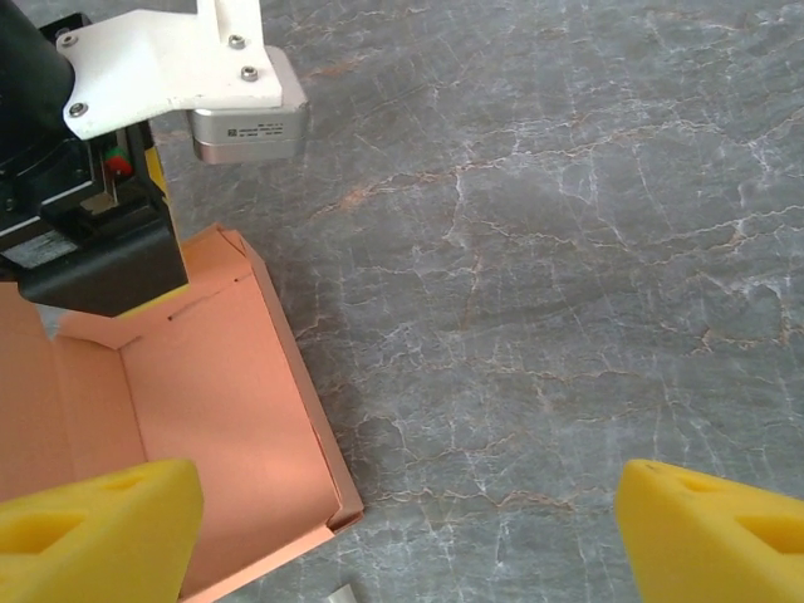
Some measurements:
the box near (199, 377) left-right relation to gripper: Left
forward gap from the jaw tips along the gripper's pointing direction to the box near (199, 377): 15.2 centimeters
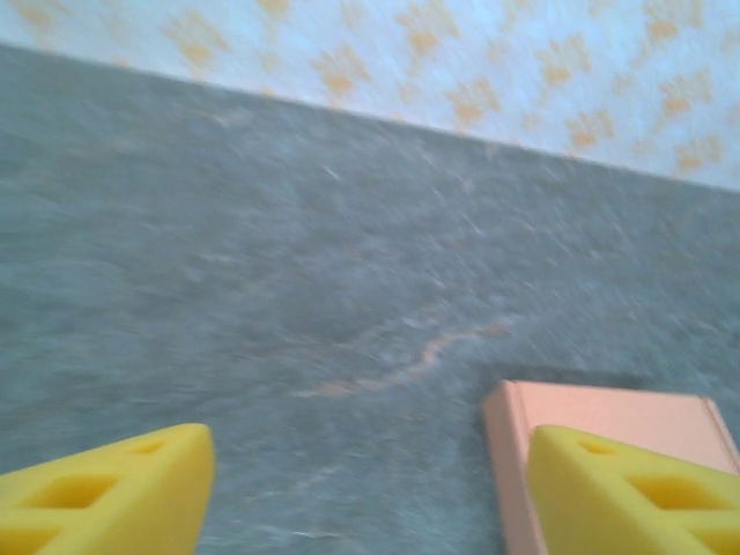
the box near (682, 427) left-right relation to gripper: Right
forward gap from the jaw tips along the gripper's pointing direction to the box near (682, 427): 15.4 centimeters
